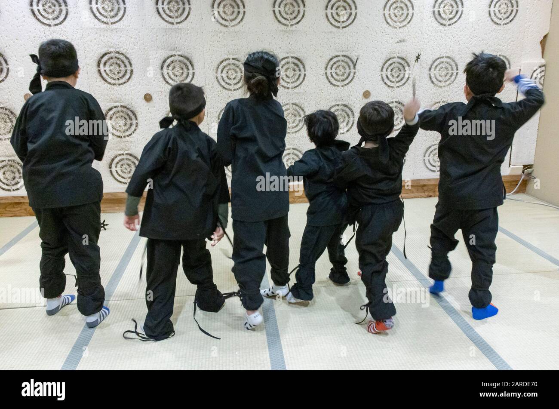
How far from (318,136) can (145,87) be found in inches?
62.0

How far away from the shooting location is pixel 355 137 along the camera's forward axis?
10.3 ft

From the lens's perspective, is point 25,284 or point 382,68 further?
point 382,68

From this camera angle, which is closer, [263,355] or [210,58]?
[263,355]

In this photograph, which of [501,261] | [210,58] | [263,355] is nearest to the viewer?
[263,355]

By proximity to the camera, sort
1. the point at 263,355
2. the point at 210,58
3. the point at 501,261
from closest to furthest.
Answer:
the point at 263,355 → the point at 501,261 → the point at 210,58

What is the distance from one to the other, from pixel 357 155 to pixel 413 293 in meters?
0.77

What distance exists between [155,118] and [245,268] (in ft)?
5.21

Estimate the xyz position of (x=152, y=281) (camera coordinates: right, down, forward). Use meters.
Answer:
(-0.47, 0.28, 1.68)

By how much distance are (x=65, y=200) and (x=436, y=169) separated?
8.22 ft

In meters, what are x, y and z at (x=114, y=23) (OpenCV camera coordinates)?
(-1.00, -1.09, 2.75)

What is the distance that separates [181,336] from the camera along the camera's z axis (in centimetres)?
176

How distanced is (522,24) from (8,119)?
3.39 m

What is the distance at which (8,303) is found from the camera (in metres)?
1.99

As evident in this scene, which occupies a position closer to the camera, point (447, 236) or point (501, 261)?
point (447, 236)

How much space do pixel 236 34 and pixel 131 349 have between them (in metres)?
1.99

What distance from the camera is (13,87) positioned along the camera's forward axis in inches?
110

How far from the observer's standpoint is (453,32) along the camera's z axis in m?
2.97

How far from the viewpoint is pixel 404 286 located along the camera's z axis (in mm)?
2105

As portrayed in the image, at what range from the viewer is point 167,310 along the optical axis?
1721mm

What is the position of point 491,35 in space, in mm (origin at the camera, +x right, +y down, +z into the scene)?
(1407, -1118, 3008)

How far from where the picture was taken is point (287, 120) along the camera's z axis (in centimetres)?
310

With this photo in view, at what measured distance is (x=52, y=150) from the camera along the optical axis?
1.64m
